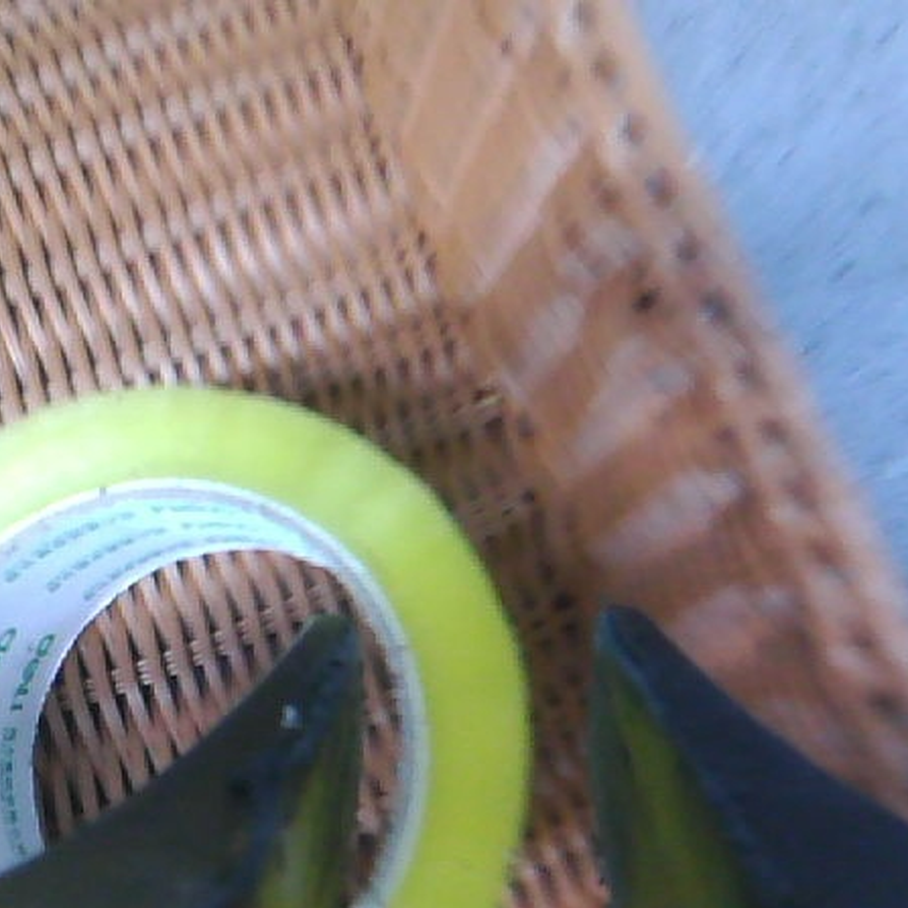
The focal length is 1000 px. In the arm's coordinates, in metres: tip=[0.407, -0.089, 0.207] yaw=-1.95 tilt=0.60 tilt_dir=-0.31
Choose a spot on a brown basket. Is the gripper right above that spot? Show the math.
Brown basket: pixel (425, 222)
Going straight down, the gripper lands at: (470, 723)
Offset right in the picture ≈ -0.012 m
Offset up in the picture ≈ 0.102 m
Picture right, in the arm's axes = (cos(yaw), sin(yaw)) = (cos(-1.95), sin(-1.95)) = (-0.370, -0.929)
Picture up, in the arm's axes = (-sin(yaw), cos(yaw)) = (0.929, -0.370)
Move = offset right × picture right + offset up × picture up = -0.012 × (-0.370, -0.929) + 0.102 × (0.929, -0.370) = (0.099, -0.027) m
Target = tip + move = (0.407, -0.089) + (0.099, -0.027) = (0.506, -0.116) m
Distance to move = √(0.099² + (-0.027)²) = 0.103 m
Lined up (within 0.02 m)? 0.103 ≥ 0.02, so no
